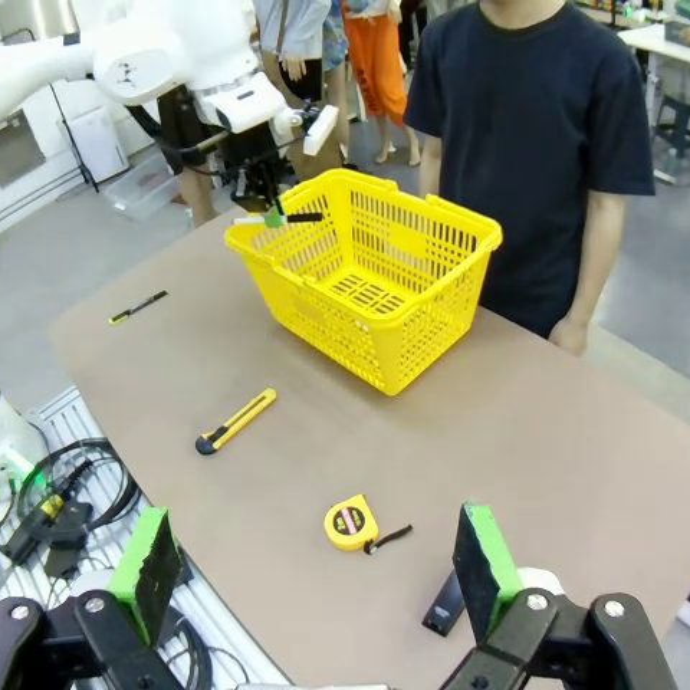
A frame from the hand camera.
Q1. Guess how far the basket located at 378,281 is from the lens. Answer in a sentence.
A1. The basket located at 378,281 has a depth from the camera of 91.5 cm.

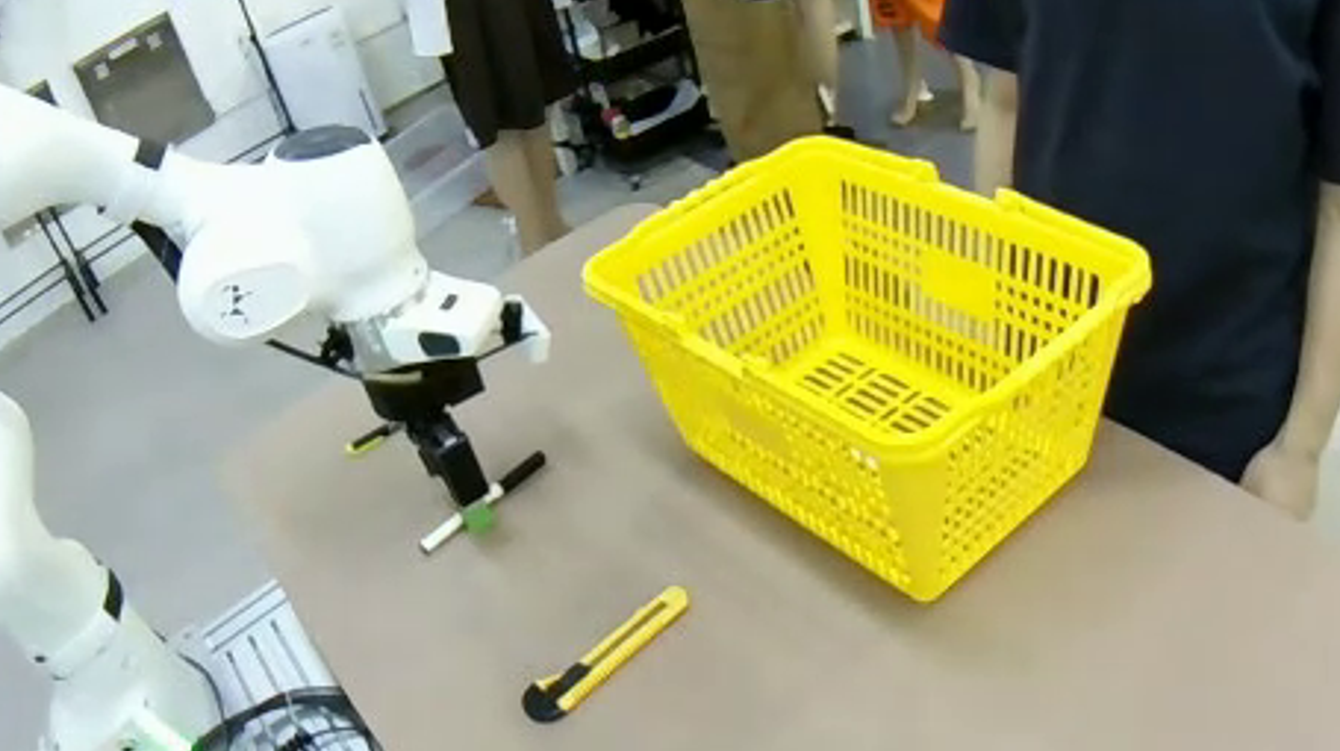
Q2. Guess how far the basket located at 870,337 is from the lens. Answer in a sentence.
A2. The basket located at 870,337 has a depth from the camera of 93.6 cm.

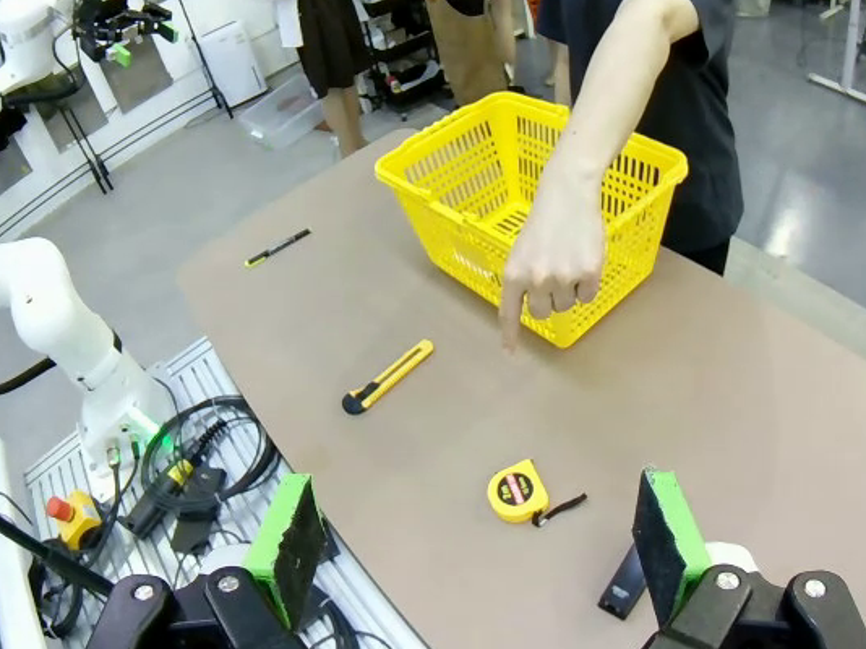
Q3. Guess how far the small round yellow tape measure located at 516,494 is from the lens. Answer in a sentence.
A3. The small round yellow tape measure located at 516,494 has a depth from the camera of 60.0 cm.

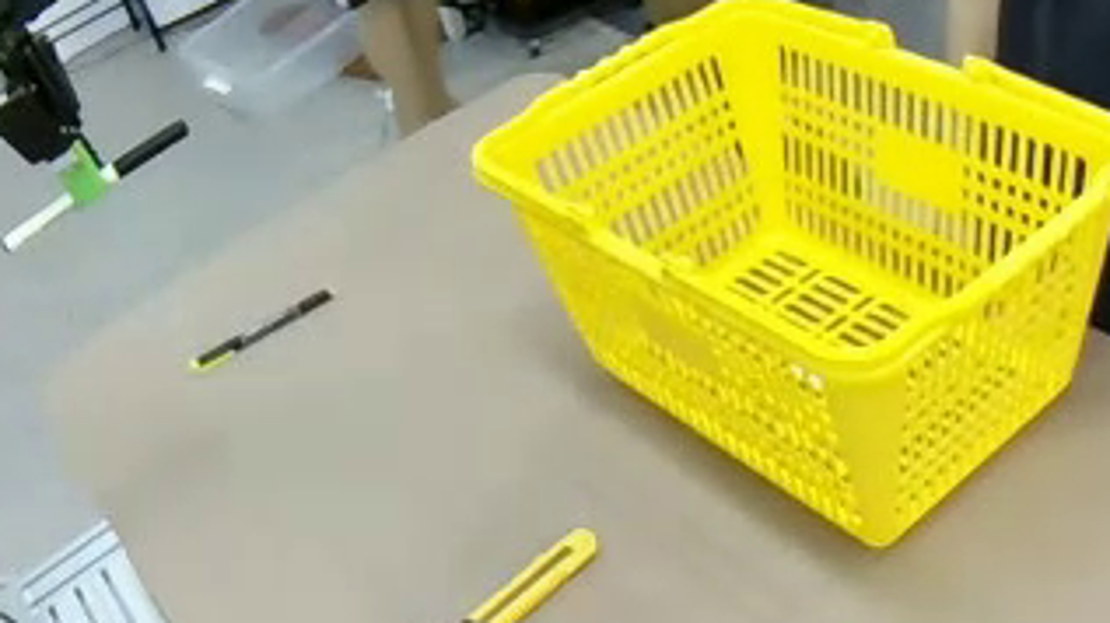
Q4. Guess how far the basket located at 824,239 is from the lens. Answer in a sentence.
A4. The basket located at 824,239 has a depth from the camera of 93.0 cm.

